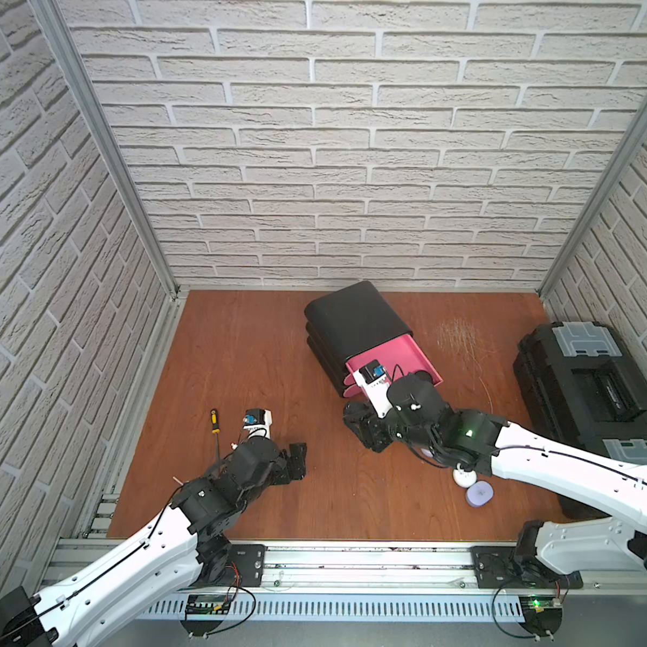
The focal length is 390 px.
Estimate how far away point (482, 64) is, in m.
0.788
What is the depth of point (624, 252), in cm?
92.7
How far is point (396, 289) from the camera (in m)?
1.264
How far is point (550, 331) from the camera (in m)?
0.911
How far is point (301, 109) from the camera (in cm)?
85.3
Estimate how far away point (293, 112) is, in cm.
86.0
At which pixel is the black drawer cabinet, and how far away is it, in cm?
(345, 325), 96.2 cm
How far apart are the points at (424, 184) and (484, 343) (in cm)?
46.8
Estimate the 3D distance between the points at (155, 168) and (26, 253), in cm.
39.6
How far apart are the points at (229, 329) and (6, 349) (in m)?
0.544
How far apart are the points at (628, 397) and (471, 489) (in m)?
0.355
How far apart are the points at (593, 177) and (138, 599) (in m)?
1.264
